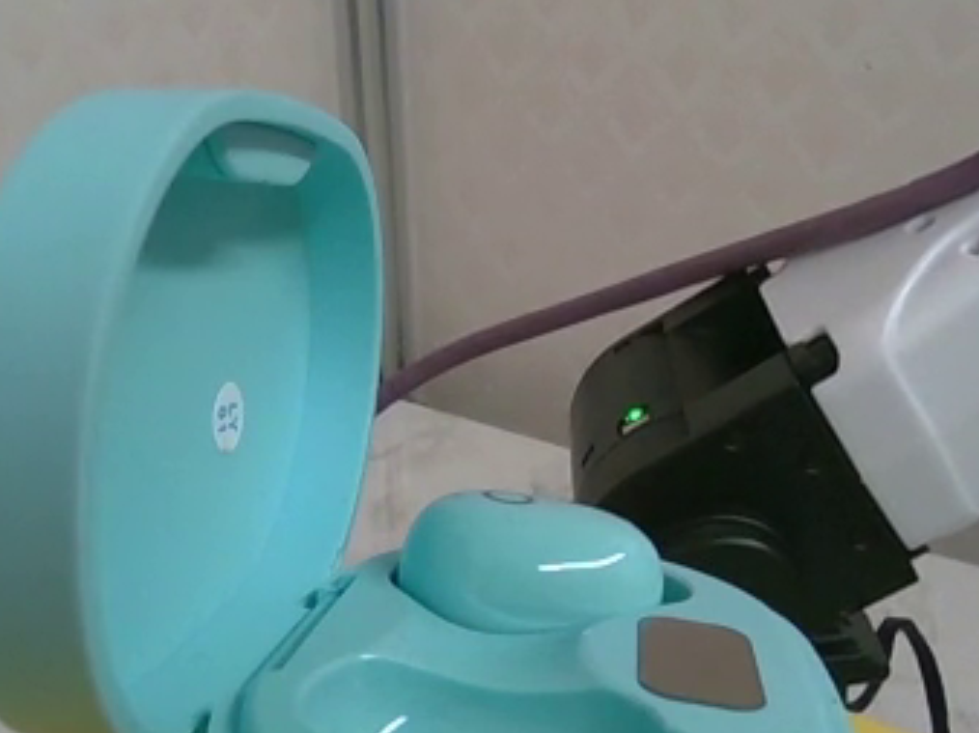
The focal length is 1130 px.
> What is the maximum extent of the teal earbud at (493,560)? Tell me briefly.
Estimated 2.0 cm.
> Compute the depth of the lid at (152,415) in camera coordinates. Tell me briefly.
Around 7.4 cm.
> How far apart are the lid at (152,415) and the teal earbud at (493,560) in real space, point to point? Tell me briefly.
Around 2.6 cm.
